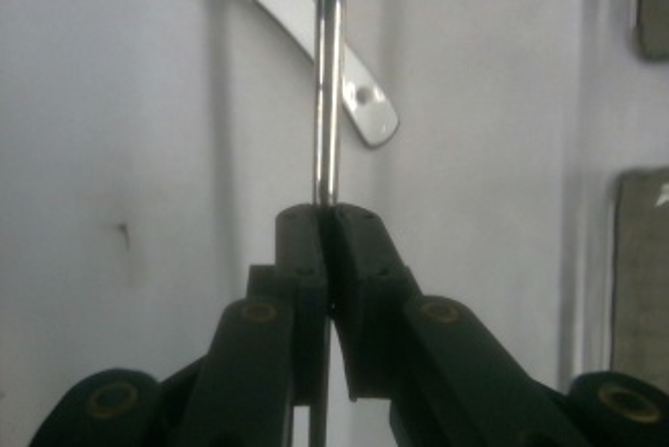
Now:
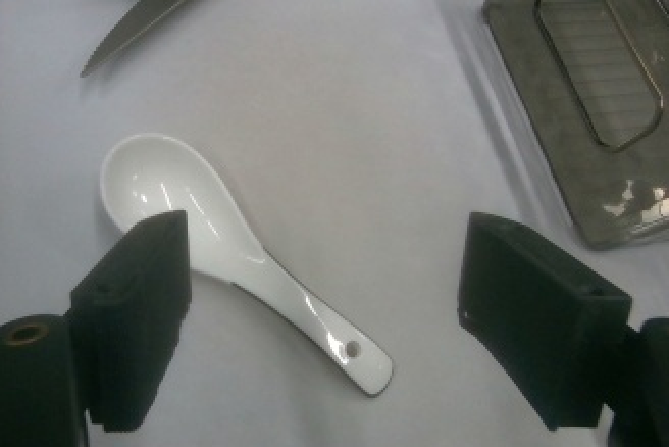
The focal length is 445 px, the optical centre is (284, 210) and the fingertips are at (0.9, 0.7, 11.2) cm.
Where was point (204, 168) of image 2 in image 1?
out of view
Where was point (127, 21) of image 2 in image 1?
out of view
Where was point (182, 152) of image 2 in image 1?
out of view
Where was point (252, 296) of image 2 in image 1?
[272, 18]
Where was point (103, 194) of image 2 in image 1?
out of view
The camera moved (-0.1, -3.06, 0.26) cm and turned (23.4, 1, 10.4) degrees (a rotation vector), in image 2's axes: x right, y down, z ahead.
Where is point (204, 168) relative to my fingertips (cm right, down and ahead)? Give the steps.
Match in image 1: out of view, so can't triangulate
Estimated depth ≈ 17.7 cm
Right of the camera = (x − centre x) × depth / focal length = (204 − 284) × 17.7 / 445 = -3.2 cm
Down from the camera = (y − centre y) × depth / focal length = (168 − 210) × 17.7 / 445 = -1.7 cm
From the fingertips = (right, down, depth) − fingertips = (-3.2, -1.7, 17.7) − (0.9, 0.7, 11.2) = (-4.1, -2.4, 6.5) cm
Between the fingers? no
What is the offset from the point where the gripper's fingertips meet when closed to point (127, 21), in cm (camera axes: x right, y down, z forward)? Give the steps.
Match in image 1: out of view, so can't triangulate
Estimated depth ≈ 20.8 cm
Right of the camera = (x − centre x) × depth / focal length = (127 − 284) × 20.8 / 445 = -7.3 cm
Down from the camera = (y − centre y) × depth / focal length = (21 − 210) × 20.8 / 445 = -8.8 cm
From the fingertips = (right, down, depth) − fingertips = (-7.3, -8.8, 20.8) − (0.9, 0.7, 11.2) = (-8.2, -9.5, 9.6) cm
Between the fingers? no
